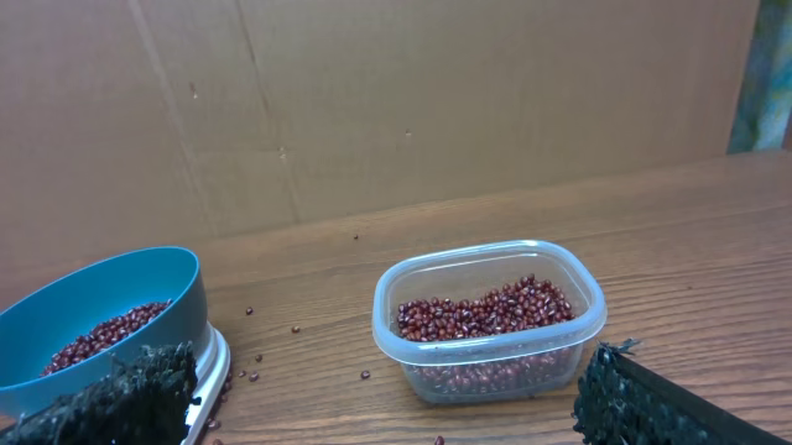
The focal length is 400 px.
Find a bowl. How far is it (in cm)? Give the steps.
Location: (532, 356)
Edges: (374, 337), (605, 308)
Size in pixels = sqrt((605 - 374)^2 + (337 - 308)^2) = 233 px
Physical size ≈ 15.2 cm
Distance = focal length * physical size / size in pixels = 400 * 15.2 / 233 = 26.1 cm
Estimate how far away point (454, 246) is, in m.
0.498
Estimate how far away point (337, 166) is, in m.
0.612
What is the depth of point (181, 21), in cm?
52.8
